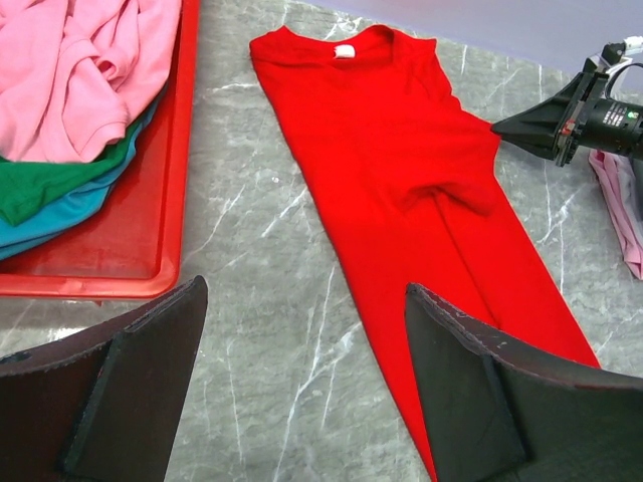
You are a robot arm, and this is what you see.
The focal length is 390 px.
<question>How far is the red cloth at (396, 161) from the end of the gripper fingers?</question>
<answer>Approximately 345 mm.</answer>
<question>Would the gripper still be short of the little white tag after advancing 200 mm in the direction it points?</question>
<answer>Yes.</answer>
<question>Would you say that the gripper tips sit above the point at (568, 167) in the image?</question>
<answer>No.</answer>
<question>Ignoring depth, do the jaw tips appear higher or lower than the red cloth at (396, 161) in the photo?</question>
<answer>Lower.</answer>
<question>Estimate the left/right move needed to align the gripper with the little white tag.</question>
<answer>Right: 29 mm.</answer>
